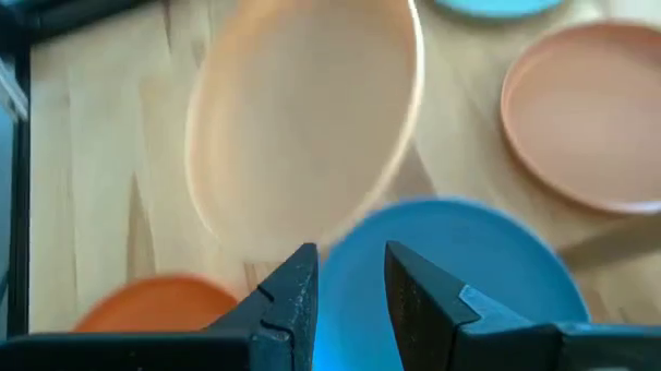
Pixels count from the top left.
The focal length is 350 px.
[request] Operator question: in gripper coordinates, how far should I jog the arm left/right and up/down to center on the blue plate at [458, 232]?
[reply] Right by 10.2 centimeters, down by 7.2 centimeters.
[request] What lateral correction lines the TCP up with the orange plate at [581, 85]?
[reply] Right by 23.8 centimeters.
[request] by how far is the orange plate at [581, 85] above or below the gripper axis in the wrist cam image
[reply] Up by 3.9 centimeters.
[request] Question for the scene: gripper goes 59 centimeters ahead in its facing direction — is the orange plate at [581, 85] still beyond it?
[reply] Nope.
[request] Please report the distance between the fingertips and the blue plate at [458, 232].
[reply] About 20.5 centimeters.
